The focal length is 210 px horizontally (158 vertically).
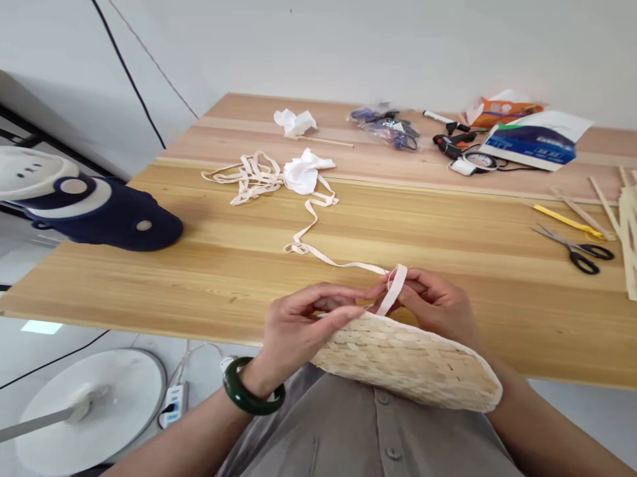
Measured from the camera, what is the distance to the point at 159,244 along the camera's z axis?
0.38 m

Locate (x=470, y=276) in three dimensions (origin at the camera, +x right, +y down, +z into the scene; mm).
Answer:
(237, 79, 289)

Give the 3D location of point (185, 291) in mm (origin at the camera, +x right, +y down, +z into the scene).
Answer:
(-189, 103, 349)

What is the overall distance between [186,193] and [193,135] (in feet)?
0.82

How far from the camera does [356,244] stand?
0.35m

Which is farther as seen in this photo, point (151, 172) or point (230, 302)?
point (151, 172)

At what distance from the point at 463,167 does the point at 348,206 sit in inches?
11.22

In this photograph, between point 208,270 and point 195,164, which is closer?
point 208,270

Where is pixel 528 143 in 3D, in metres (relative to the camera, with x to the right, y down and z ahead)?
(0.448, -0.271, 0.375)

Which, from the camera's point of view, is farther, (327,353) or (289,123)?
(289,123)

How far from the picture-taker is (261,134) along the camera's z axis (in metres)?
0.55

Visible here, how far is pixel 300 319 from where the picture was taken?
19.5cm

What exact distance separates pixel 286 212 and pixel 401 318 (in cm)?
28.7

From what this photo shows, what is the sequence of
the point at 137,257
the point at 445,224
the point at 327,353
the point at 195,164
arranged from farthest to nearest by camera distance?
the point at 195,164 > the point at 137,257 > the point at 445,224 > the point at 327,353

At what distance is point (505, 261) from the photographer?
29.8 cm

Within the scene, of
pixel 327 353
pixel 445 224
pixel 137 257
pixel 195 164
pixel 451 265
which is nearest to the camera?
pixel 327 353

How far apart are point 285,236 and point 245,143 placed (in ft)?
1.15

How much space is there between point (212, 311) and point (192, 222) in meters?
0.20

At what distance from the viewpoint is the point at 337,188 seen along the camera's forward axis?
1.402ft

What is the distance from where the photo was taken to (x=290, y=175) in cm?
42.5

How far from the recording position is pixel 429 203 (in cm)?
38.2

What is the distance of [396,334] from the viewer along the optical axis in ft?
0.55

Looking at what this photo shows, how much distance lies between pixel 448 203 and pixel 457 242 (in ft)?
0.37
